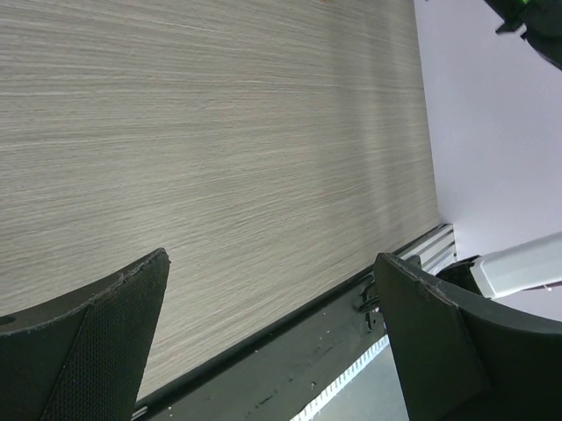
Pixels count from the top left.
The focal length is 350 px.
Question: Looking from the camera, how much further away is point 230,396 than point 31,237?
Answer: 113 mm

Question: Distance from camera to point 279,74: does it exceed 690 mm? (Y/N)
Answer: N

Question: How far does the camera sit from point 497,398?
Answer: 70 mm

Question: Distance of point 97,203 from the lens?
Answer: 278 mm

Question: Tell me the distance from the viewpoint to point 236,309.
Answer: 371 mm

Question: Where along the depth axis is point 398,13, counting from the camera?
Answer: 667 mm

